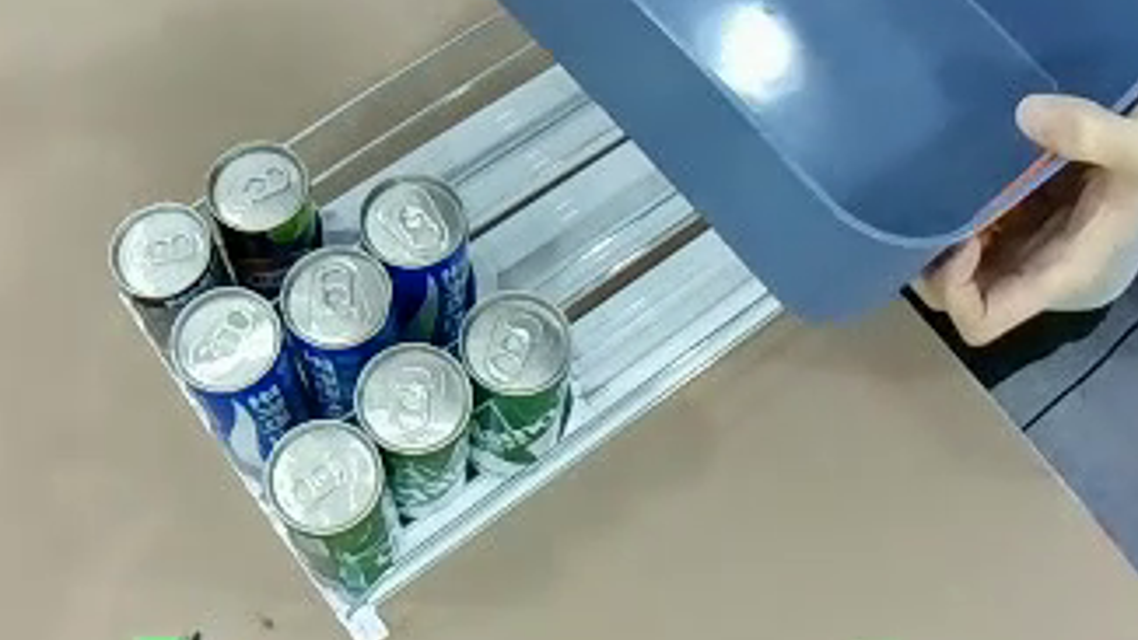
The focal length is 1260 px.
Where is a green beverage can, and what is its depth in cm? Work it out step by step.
Pixel: (516, 344)
Endpoints: (474, 384), (569, 384)
Apparent size = 569 - 474 = 95 px
Real size ~ 4.2 cm
Distance = focal length * real size / apparent size = 1260 * 4.2 / 95 = 55.7 cm
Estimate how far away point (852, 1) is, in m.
0.546
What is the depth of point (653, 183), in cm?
75.2
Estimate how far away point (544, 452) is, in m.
0.650
